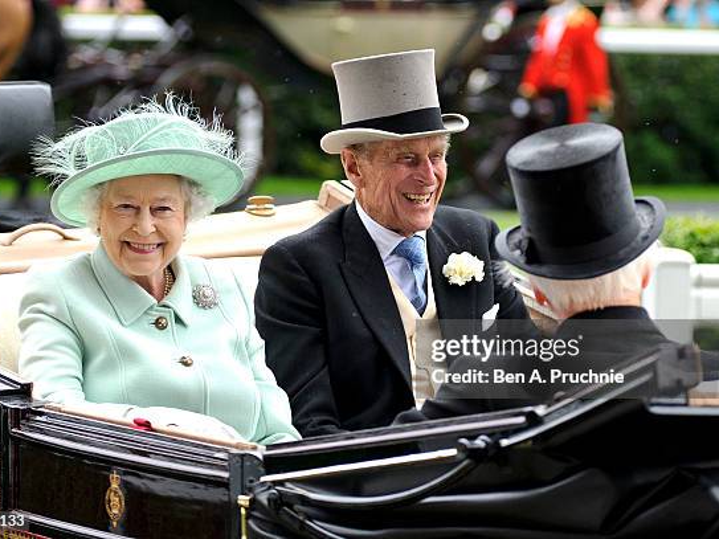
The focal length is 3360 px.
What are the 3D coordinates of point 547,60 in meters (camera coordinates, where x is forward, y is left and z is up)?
(21.40, -1.20, 1.33)

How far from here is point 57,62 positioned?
2033 centimetres

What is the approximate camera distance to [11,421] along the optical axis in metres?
5.74

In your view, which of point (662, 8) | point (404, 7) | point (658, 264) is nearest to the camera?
point (658, 264)

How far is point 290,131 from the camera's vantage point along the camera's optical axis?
25451mm

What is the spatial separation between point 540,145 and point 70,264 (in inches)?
57.9

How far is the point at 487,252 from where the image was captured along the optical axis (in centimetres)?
699

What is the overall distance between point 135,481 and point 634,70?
22.2 metres

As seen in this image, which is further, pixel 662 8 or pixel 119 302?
pixel 662 8

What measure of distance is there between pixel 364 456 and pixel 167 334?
1.45 meters

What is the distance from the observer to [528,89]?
71.1ft

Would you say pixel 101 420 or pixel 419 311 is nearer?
pixel 101 420

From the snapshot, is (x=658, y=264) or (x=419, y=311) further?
(x=419, y=311)

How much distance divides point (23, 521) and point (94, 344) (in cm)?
43

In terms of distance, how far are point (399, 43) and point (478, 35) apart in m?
1.17

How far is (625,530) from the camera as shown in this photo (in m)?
4.40

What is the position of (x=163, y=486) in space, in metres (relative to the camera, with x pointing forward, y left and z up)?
(5.21, 0.30, -0.34)

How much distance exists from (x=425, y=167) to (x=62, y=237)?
53.3 inches

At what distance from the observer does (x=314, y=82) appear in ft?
68.1

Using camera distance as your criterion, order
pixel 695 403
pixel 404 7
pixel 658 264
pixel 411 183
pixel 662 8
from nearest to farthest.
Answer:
1. pixel 695 403
2. pixel 658 264
3. pixel 411 183
4. pixel 404 7
5. pixel 662 8

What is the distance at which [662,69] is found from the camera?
27278 mm

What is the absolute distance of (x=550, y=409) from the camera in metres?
4.47

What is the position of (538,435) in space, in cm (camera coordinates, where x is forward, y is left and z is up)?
(442, -24, -22)
